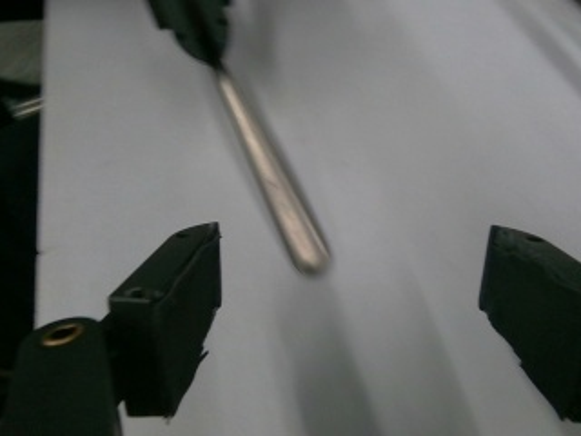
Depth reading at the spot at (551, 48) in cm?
16.7
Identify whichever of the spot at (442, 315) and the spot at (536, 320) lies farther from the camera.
spot at (442, 315)
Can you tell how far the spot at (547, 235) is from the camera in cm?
13.2
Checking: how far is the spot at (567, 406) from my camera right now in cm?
6.6
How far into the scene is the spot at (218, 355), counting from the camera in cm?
13.4
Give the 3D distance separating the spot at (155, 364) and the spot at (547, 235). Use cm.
13.1
